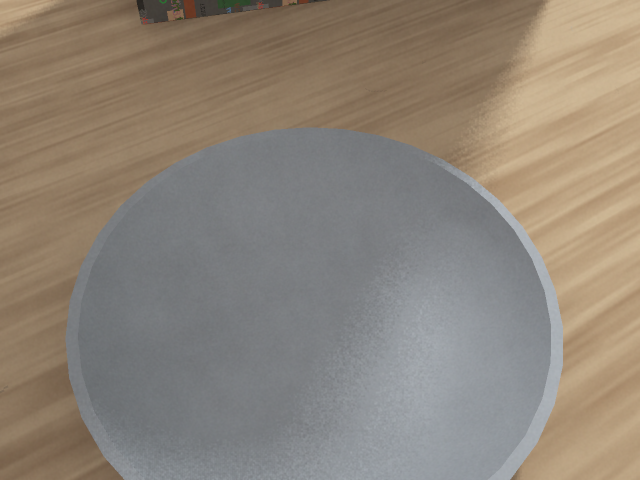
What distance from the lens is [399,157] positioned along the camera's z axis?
0.210 meters

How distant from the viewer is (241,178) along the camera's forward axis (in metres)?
0.211

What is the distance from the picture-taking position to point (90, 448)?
174 mm

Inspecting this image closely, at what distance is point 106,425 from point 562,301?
0.136m

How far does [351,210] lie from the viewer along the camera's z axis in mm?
214

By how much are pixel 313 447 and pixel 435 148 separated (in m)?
0.122

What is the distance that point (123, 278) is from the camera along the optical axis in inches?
7.34

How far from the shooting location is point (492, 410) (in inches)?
6.63

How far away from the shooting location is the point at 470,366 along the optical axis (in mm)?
182

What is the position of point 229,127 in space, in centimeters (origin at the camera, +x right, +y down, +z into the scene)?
(-3.4, -4.2, 24.8)

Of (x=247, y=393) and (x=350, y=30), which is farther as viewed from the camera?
(x=350, y=30)

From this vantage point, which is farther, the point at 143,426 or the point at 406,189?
the point at 406,189

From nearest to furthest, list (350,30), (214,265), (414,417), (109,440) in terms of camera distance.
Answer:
(109,440)
(414,417)
(214,265)
(350,30)

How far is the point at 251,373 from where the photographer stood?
18.3cm

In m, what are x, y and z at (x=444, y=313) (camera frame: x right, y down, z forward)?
(0.036, 0.022, 0.195)

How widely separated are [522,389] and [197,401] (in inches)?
3.31

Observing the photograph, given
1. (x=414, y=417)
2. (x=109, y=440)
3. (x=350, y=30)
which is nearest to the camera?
(x=109, y=440)

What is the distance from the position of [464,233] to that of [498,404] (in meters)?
0.055

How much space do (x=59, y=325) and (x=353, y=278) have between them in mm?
88

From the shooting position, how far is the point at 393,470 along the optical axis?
0.164 m

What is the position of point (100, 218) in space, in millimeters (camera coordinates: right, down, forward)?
(-73, -7, 220)

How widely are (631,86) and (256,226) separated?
0.167 m

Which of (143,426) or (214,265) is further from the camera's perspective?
(214,265)
